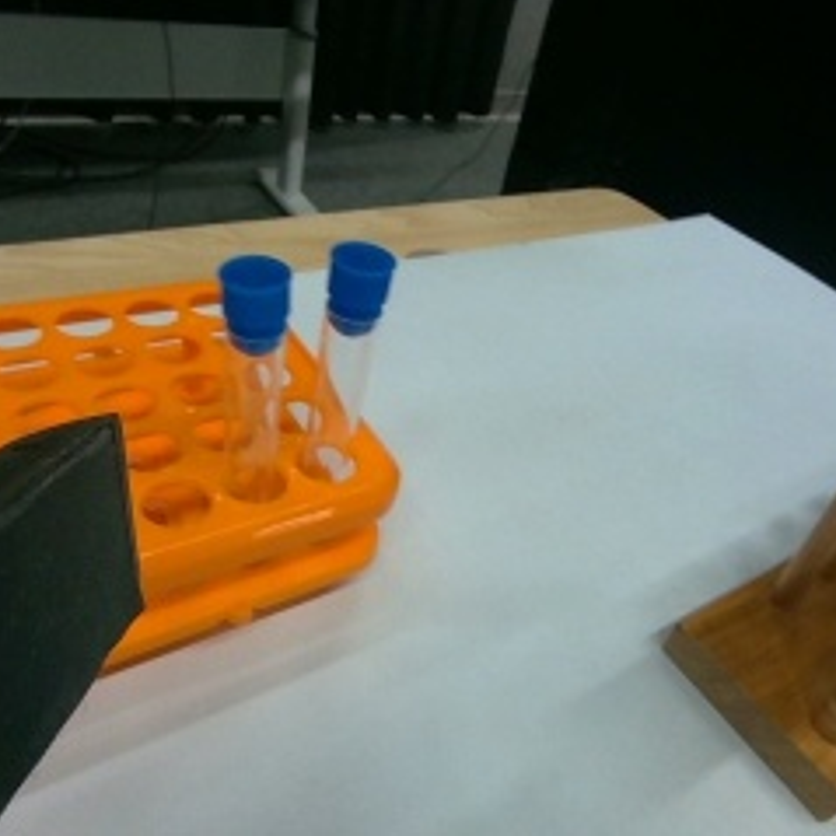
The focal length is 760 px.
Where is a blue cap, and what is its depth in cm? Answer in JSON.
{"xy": [250, 274], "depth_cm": 17.3}
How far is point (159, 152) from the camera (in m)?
1.96
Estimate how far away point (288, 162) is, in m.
1.78
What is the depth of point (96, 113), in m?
1.98
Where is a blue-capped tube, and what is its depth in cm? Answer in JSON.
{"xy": [365, 267], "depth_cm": 18.8}
